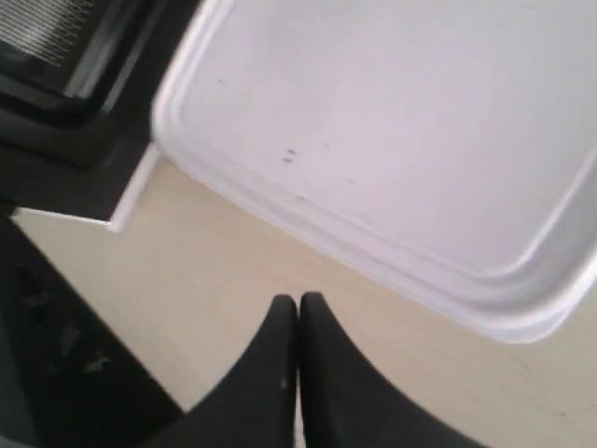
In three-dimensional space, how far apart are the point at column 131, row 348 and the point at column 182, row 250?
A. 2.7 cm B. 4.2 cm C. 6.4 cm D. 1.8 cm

C

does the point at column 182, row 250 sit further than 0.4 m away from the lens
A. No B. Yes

A

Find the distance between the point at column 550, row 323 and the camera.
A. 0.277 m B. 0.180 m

B

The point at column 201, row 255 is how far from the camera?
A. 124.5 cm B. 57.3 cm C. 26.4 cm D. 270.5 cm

C

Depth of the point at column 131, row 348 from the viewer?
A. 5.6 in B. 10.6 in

B

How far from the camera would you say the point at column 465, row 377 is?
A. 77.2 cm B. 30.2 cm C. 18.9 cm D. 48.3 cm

C

